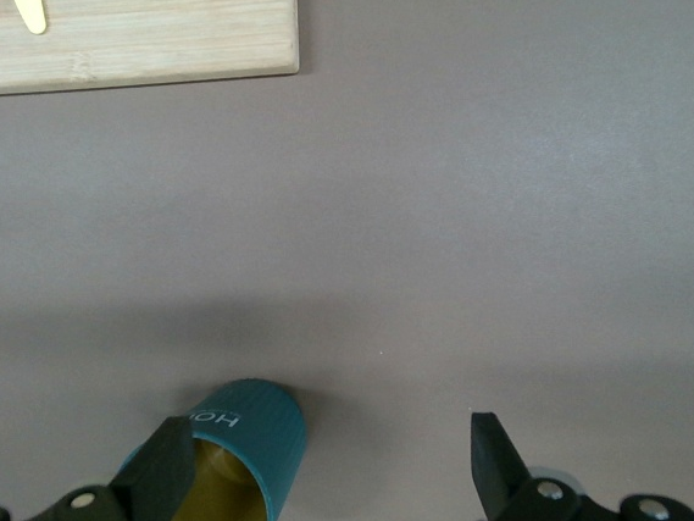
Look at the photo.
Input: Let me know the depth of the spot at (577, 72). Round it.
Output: 0.29 metres.
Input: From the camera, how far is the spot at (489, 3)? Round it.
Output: 0.29 metres.
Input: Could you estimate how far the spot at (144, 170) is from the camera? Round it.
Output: 0.32 metres.
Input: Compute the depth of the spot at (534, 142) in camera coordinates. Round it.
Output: 0.29 metres.
